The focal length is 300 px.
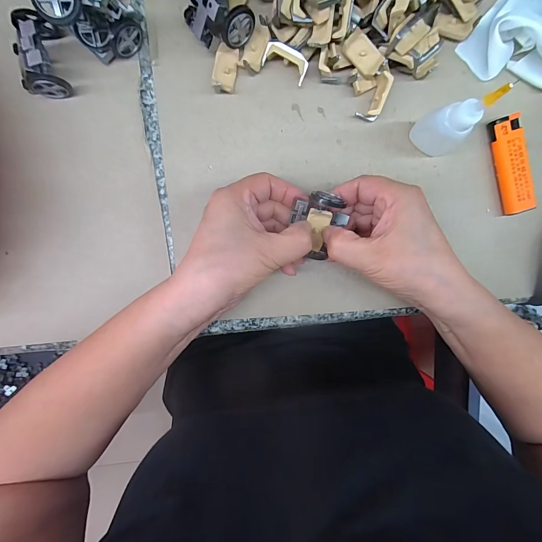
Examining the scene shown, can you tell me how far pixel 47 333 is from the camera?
28.7 cm

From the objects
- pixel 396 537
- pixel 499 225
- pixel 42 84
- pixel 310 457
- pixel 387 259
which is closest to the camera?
pixel 396 537

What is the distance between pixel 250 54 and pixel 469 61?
7.12 inches

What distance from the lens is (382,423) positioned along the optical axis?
0.197 meters

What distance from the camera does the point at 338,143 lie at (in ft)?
0.844

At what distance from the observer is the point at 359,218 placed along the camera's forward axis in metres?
0.247

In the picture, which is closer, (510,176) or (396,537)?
(396,537)

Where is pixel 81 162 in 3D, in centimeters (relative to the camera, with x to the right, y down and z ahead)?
(-15.6, -9.1, 26.5)

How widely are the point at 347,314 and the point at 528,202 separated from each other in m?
0.182

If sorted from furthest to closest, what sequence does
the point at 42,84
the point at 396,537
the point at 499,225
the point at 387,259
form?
the point at 499,225 → the point at 42,84 → the point at 387,259 → the point at 396,537

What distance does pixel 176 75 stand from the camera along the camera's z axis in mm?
254

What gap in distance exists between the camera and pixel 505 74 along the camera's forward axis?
0.245 metres

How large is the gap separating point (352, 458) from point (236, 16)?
11.88 inches

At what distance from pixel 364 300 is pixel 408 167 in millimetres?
122

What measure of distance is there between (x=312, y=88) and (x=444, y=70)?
0.369ft

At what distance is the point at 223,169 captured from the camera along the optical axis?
261 millimetres

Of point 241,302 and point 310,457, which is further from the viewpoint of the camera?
point 241,302

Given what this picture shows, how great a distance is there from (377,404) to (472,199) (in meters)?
0.197

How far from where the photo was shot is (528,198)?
0.807 feet

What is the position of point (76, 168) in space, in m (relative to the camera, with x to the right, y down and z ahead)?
(-0.161, -0.086, 0.265)

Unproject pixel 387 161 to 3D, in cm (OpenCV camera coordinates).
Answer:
(10.2, -9.4, 25.6)

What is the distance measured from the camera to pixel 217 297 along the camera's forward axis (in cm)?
19.9
